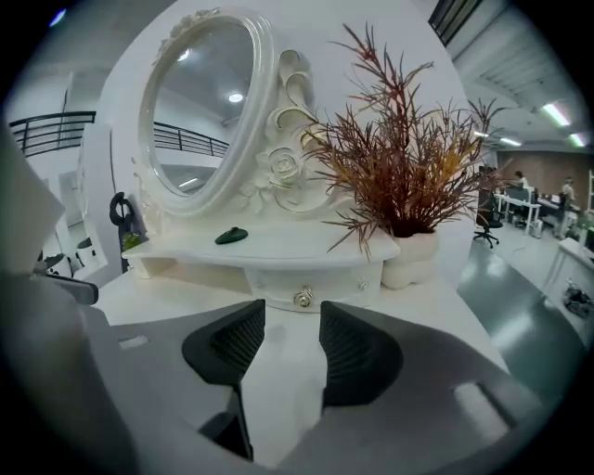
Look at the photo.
- Estimate how far from the lens the spot at (x=347, y=331) is. Answer in a sentence.
- The estimated depth of the spot at (x=347, y=331) from the camera is 0.064 metres.
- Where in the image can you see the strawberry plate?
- I can't answer that: there isn't a strawberry plate in the photo.
- Where along the depth axis is the spot at (x=209, y=182), counting from the camera? Answer in a sentence.
- Relative to the camera, the spot at (x=209, y=182) sits at a depth of 0.251 metres.
- camera to the round metal knob at (x=303, y=298) distance pls
Answer in a sentence.
- In camera coordinates, the round metal knob at (x=303, y=298) has a depth of 0.145 metres.
